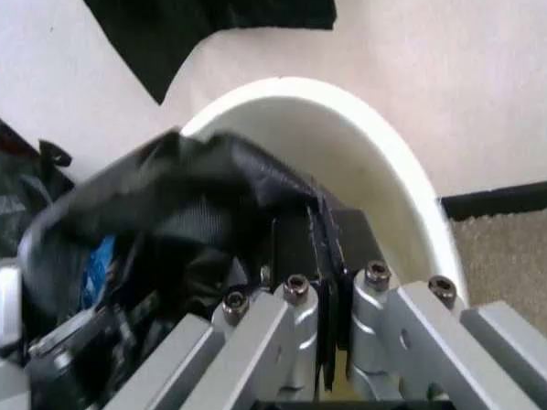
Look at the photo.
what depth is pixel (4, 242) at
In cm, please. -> 56cm
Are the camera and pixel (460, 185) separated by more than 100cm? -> no
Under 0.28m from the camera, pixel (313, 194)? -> yes
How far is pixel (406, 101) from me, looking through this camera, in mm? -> 430mm
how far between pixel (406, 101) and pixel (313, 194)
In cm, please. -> 37cm
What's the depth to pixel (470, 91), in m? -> 0.40m
